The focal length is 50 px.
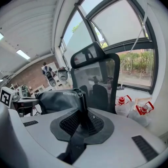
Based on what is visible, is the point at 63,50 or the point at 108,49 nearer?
the point at 108,49

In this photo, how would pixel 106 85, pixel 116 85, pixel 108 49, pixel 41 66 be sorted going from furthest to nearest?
pixel 41 66 > pixel 108 49 > pixel 106 85 > pixel 116 85

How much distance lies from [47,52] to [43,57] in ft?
1.864

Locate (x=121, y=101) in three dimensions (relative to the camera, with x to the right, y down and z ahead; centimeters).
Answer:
(41.5, 19.4, 45.8)

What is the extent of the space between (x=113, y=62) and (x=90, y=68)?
19.8 cm

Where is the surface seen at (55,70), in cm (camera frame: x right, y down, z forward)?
(-215.7, -103.8, 337.0)

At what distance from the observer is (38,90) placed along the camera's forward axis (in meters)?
2.787

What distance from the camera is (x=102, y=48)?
2.437ft

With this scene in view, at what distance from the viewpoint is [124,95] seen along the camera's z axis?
2.018 ft

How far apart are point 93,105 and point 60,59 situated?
328.7 cm

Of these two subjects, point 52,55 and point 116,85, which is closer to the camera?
point 116,85

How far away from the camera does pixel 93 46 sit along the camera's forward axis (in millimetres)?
323

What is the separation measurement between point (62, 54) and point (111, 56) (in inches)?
124.30

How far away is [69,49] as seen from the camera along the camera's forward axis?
1.755 metres

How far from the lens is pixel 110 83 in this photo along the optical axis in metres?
0.334

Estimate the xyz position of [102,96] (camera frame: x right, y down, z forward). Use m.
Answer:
(0.145, 0.101, 0.377)

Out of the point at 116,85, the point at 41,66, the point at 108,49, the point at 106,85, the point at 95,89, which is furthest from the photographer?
the point at 41,66

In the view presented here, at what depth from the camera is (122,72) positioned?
814mm

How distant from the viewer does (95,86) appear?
1.352 ft

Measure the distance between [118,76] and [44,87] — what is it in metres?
4.514

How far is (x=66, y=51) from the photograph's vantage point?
2033mm

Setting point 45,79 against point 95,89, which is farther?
point 45,79

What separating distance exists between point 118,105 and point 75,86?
1.763ft
